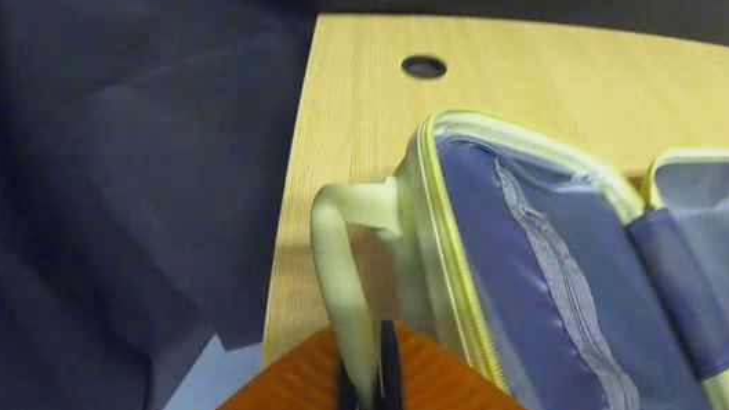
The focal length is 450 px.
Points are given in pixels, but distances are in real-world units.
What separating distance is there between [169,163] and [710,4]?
934mm

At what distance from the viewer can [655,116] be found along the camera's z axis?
0.456 m

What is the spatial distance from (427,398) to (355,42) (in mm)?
507

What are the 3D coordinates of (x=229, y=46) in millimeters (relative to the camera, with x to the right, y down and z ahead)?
(-186, -241, 545)

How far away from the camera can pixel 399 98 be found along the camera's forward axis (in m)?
0.453

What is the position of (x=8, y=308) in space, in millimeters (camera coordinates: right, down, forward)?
(-501, 193, 465)

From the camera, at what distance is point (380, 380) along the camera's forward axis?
0.115 meters

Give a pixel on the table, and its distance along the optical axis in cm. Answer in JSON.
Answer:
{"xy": [593, 79], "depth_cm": 49.2}

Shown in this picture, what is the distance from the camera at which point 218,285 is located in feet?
2.599

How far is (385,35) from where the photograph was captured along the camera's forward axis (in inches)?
20.97

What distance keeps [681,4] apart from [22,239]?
1.099 meters

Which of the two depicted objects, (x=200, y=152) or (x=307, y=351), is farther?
(x=200, y=152)

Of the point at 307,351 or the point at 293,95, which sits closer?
the point at 307,351

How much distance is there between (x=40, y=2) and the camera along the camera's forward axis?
38.4 cm

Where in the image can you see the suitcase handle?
[341, 285]

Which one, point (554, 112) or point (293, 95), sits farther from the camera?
point (293, 95)

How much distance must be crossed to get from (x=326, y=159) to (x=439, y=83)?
0.178 meters

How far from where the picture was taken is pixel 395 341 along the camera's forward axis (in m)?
0.131

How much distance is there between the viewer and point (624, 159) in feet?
1.330
